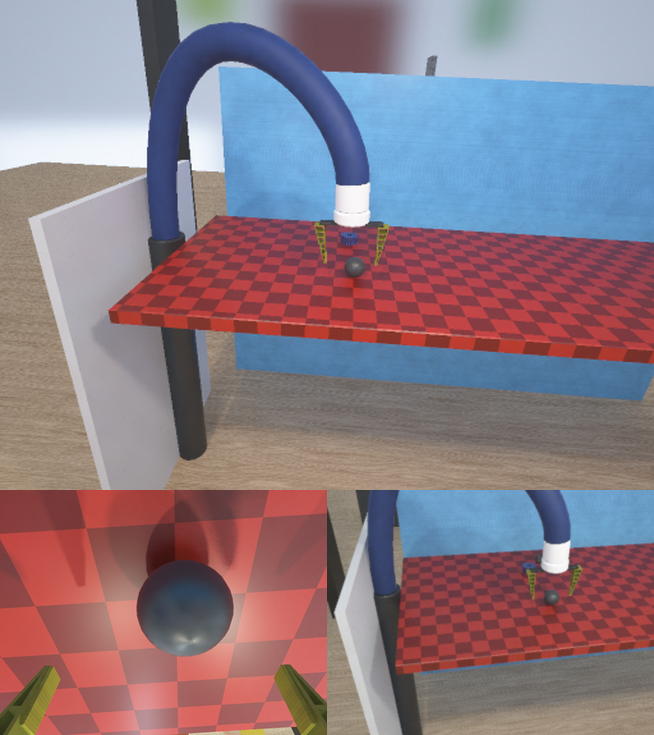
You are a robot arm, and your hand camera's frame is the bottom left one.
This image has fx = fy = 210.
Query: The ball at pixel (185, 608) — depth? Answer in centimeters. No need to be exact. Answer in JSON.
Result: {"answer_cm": 8}
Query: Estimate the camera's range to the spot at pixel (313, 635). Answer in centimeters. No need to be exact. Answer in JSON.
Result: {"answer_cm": 15}
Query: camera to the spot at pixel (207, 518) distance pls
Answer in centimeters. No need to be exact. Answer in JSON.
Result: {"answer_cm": 10}
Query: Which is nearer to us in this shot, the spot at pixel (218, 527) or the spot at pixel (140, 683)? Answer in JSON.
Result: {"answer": "spot at pixel (218, 527)"}
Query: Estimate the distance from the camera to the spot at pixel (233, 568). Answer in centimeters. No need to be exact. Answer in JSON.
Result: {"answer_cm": 11}
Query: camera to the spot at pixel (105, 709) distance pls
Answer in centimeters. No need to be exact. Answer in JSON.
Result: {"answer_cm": 19}
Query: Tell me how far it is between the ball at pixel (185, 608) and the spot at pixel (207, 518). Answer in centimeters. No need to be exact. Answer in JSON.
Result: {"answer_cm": 5}
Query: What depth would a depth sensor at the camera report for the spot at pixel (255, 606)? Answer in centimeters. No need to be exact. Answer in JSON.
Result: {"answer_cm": 13}
